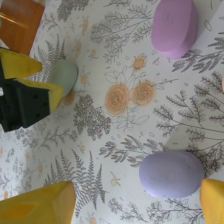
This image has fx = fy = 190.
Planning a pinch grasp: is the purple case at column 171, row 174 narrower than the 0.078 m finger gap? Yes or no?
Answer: Yes.
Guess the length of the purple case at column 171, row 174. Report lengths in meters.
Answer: 0.059 m.
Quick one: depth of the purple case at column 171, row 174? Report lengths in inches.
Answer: 6.4 in.
